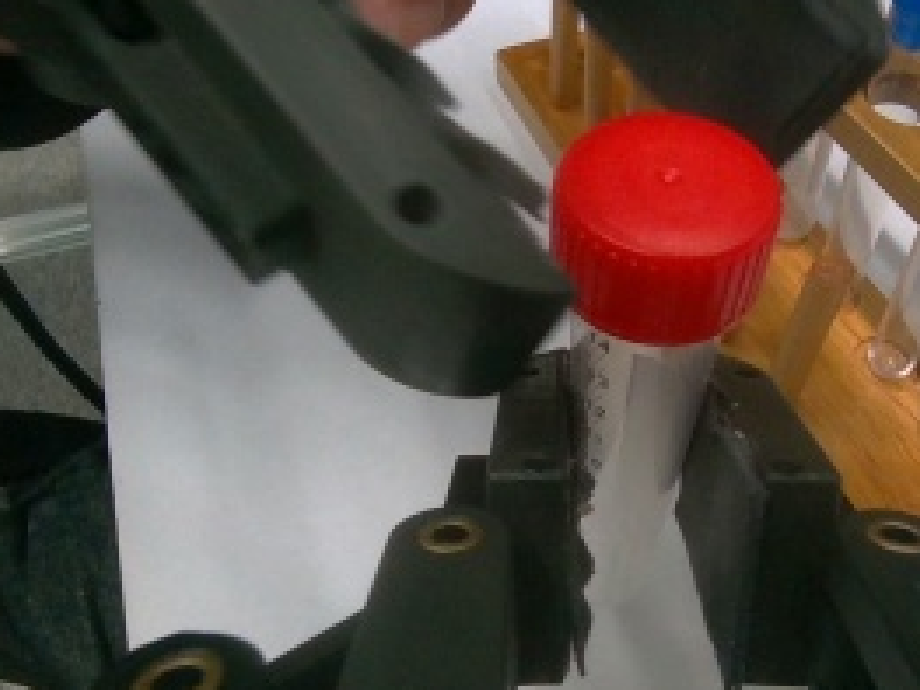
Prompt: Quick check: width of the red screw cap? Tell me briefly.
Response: Somewhere near 1.6 centimeters.

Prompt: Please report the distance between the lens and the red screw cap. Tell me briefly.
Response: Close to 5.6 centimeters.

